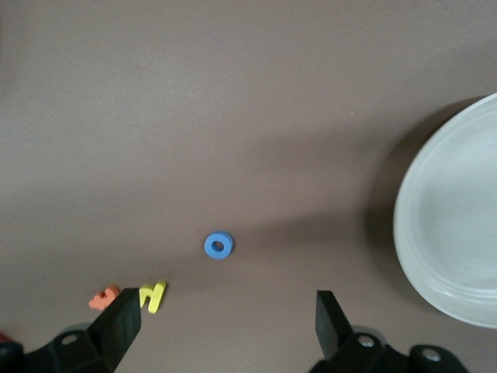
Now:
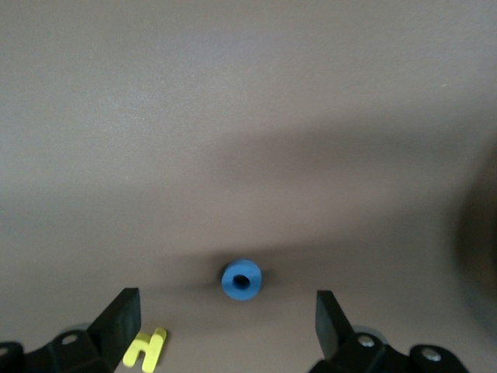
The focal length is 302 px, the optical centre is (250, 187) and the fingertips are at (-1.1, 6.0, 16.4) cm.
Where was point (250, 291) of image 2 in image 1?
[224, 253]
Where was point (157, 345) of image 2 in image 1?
[159, 292]
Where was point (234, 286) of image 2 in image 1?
[213, 249]
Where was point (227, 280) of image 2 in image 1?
[208, 244]
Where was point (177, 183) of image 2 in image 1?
[174, 177]
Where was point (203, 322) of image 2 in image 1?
[191, 275]
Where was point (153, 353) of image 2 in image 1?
[156, 298]
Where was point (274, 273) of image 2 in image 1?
[242, 240]
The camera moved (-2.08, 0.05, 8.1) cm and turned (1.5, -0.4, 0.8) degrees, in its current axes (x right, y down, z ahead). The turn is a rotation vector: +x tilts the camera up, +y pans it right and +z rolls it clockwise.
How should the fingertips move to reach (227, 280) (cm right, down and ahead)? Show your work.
Match in image 1: (208, 244)
Lens distortion: small
Without the rotation = (208, 244) rotated by (-1.5, 0.4, -0.8) degrees = (211, 253)
Shift in y = 253 - 280 = -27 px
Pixels from centre = 253 - 187 = 66 px
Depth = (focal length * move down - pixels from centre * move ahead) / shift = (302 * 0.05 - 66 * 8.1) / (-27) = (15.1 - 534.6) / (-27) = -519.5 / (-27) = 19.2 cm
Right of the camera = (x - centre x) * depth / focal length = (227 - 250) * 19.2 / 302 = -1.5 cm
Down from the camera = (y - centre y) * depth / focal length = (280 - 187) * 19.2 / 302 = 5.9 cm
Offset = (right, down, depth) - fingertips = (-1.5, 5.9, 19.2) - (-1.1, 6.0, 16.4) = (-0.4, -0.1, 2.8) cm
Would the fingertips close on that exact spot? no
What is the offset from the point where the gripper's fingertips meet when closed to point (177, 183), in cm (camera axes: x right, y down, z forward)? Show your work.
Match in image 1: (174, 177)
Lens distortion: small
Without the rotation = (174, 177) rotated by (-1.5, 0.4, -0.8) degrees = (176, 186)
Shift in y = 186 - 183 = 3 px, too small to triangulate
Depth ~ 18.6 cm
Right of the camera = (x - centre x) * depth / focal length = (177 - 250) * 18.6 / 302 = -4.5 cm
Down from the camera = (y - centre y) * depth / focal length = (183 - 187) * 18.6 / 302 = -0.2 cm
Offset = (right, down, depth) - fingertips = (-4.5, -0.2, 18.6) - (-1.1, 6.0, 16.4) = (-3.4, -6.2, 2.2) cm
Would the fingertips close on that exact spot? no
